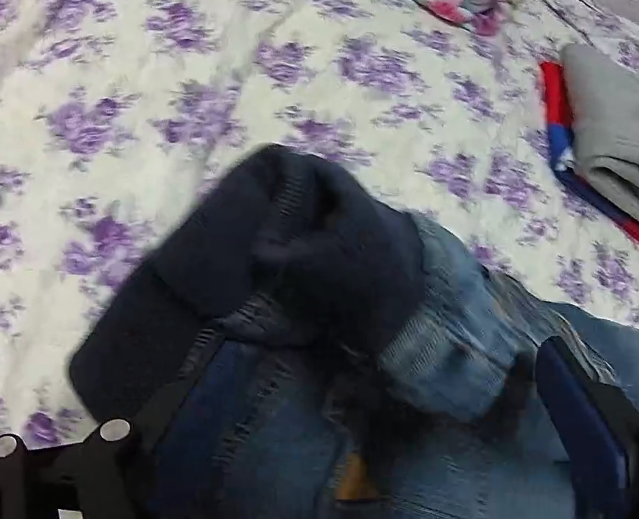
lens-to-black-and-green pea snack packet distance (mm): not found
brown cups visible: no
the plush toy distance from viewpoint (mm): not in the image
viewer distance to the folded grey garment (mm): 324
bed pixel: (42, 66)
